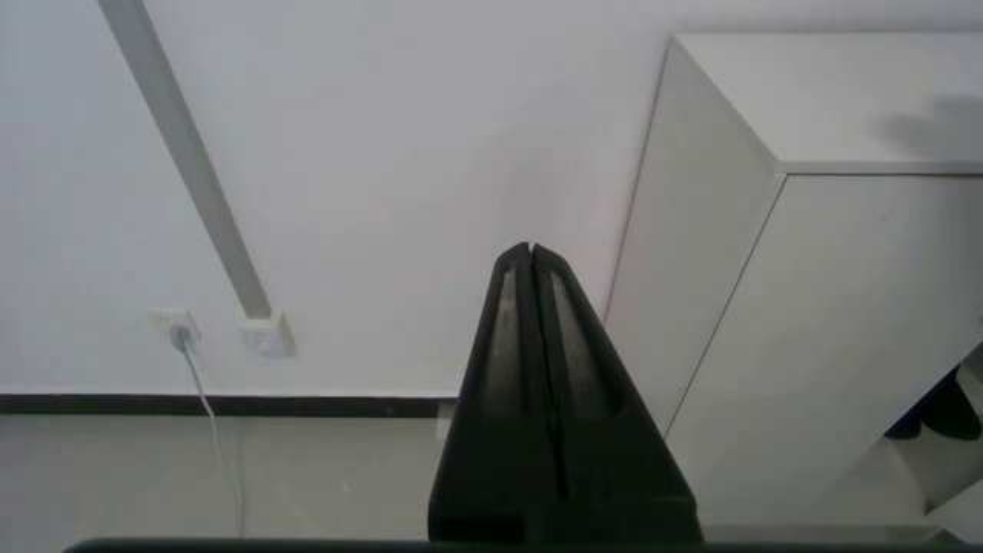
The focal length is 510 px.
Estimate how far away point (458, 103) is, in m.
0.551
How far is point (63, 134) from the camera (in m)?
0.574
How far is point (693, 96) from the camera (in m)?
0.442
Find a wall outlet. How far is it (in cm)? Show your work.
Location: (268, 337)
Endpoints: (245, 342), (290, 332)
Span in pixels = √((290 − 245)² + (342 − 332)²) = 46 px
True span ≈ 7.1 cm
Depth = focal length × true span / span in pixels = 510 × 7.1 / 46 = 78.7 cm
